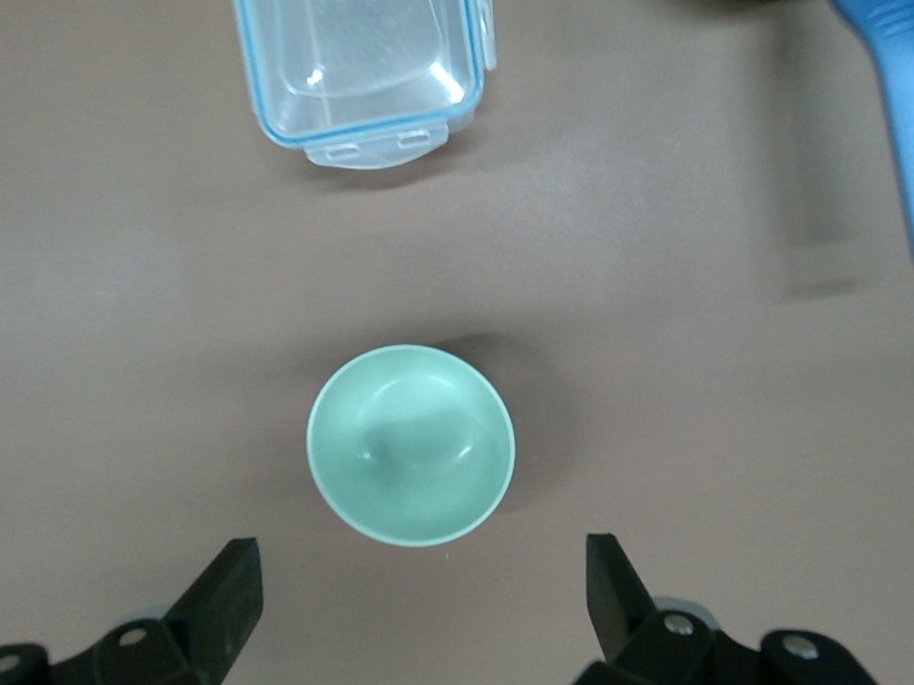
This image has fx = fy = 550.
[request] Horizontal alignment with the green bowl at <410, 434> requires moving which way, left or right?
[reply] Left
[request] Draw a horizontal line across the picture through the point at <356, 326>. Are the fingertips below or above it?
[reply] Below
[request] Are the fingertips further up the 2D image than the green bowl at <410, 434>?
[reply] No
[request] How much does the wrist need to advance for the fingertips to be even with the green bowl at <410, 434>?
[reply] 237 mm
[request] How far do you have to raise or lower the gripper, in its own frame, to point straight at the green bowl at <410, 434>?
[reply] Down by 33 mm
